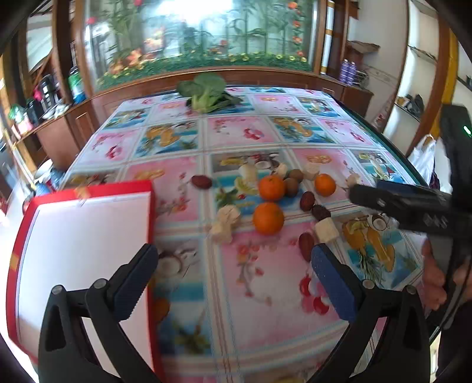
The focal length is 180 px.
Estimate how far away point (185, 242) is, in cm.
18.9
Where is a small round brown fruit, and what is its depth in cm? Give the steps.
Location: (291, 182)
Opposite edges: (290, 178), (292, 197)
Size in pixels = √((292 − 290)² + (197 − 178)²) = 19 px
Real size ≈ 2.5 cm
Distance = focal length × real size / size in pixels = 180 × 2.5 / 19 = 23.7 cm
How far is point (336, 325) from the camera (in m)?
0.12
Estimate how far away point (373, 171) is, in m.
0.28
